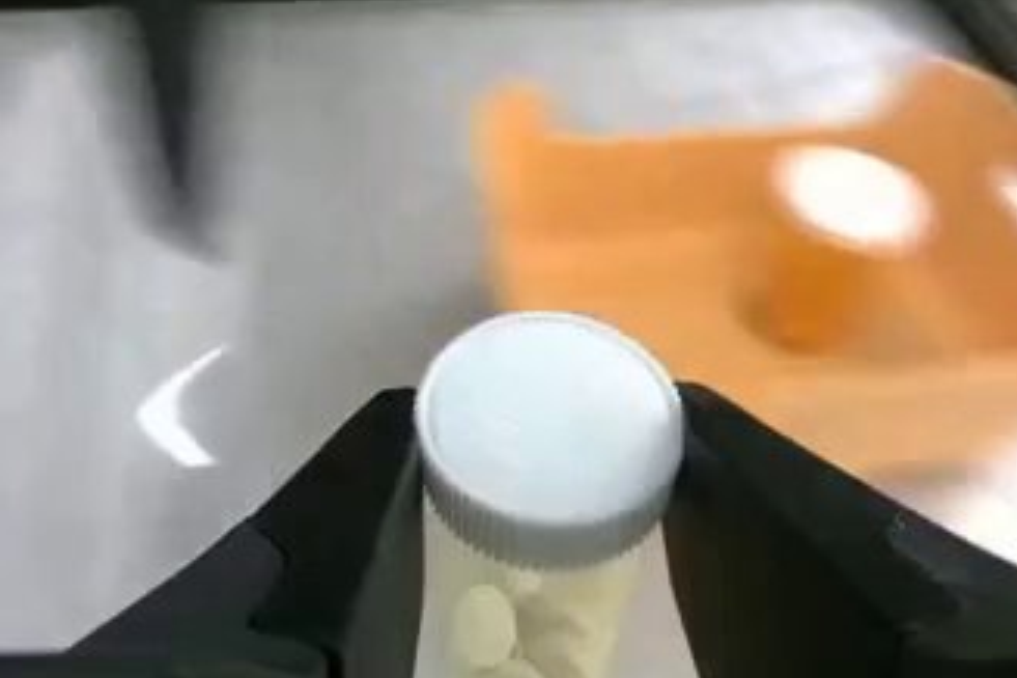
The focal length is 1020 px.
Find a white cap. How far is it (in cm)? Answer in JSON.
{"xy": [548, 415], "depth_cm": 9.7}
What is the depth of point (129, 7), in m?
0.134
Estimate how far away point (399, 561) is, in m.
0.082
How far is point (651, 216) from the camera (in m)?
0.401
